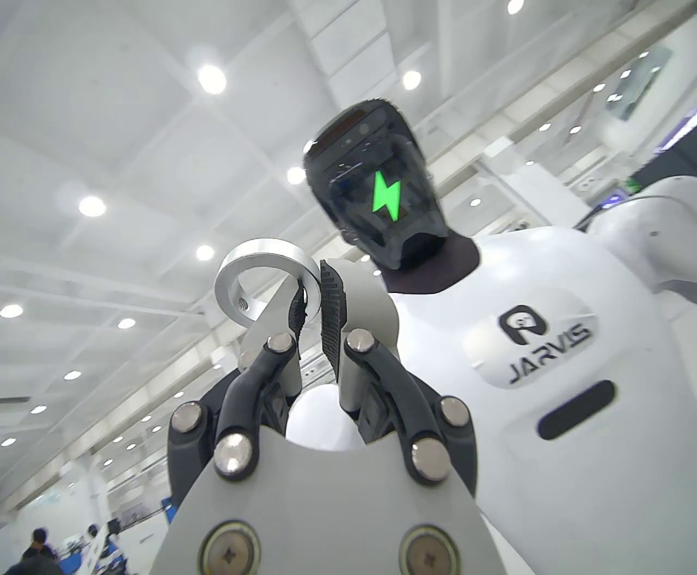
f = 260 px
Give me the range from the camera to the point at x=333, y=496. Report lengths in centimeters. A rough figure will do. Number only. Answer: 5
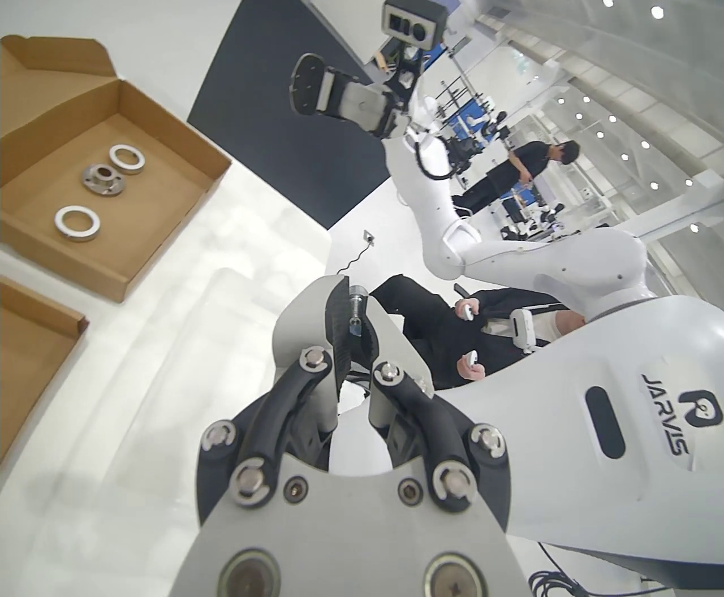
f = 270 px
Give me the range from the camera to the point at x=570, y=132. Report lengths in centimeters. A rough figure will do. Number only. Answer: 552
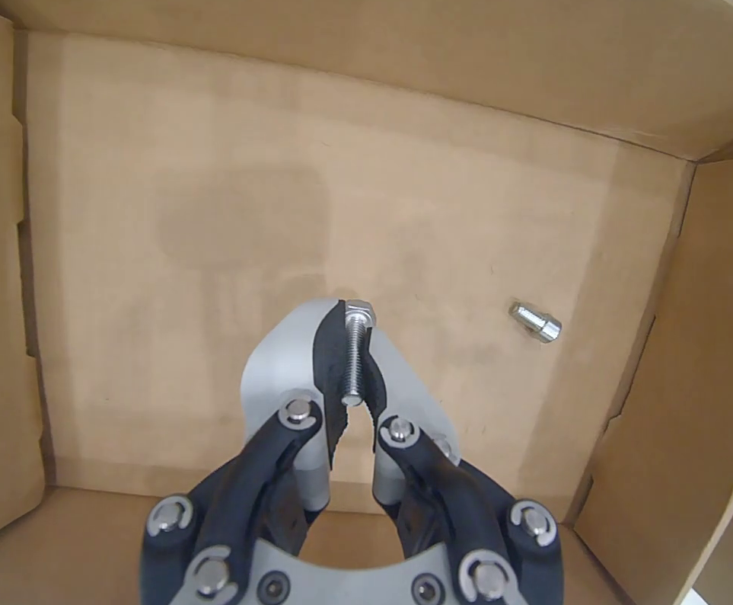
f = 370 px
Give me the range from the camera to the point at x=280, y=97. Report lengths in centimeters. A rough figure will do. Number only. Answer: 15
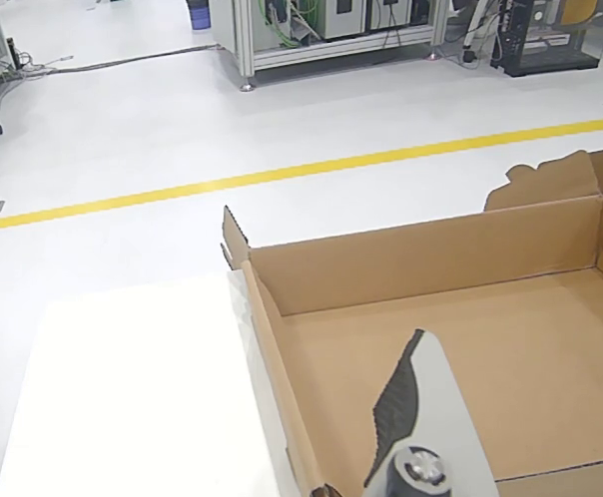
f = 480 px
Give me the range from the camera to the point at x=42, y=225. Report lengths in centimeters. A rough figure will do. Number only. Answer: 193
